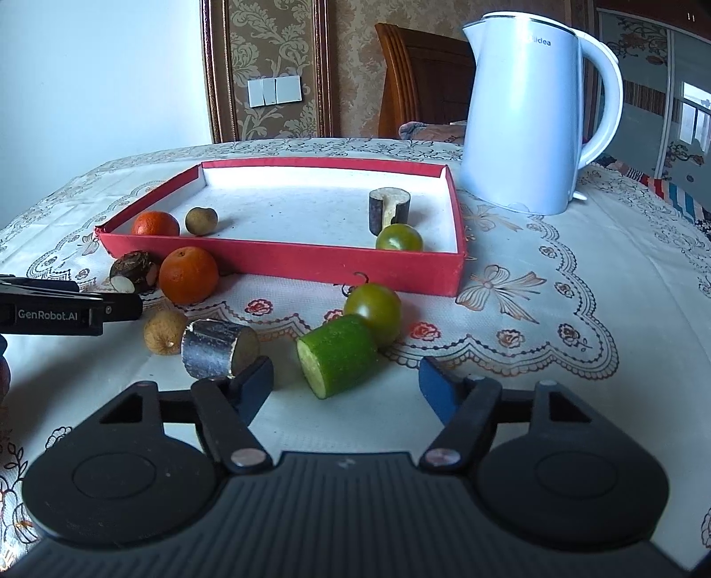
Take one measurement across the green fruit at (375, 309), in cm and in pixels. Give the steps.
Real size ≈ 3.3 cm
Edges: (352, 289), (400, 331)
Size in the image = √((400 − 352)² + (331 − 289)²) = 64 px
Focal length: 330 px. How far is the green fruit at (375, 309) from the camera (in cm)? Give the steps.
Depth = focal length × real size / size in the image = 330 × 3.3 / 64 = 17.0 cm
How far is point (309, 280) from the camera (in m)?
0.23
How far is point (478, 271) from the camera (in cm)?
23.7
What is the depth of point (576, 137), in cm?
28.6
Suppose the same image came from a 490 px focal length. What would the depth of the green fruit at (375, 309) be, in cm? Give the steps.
Depth = focal length × real size / size in the image = 490 × 3.3 / 64 = 25.3 cm
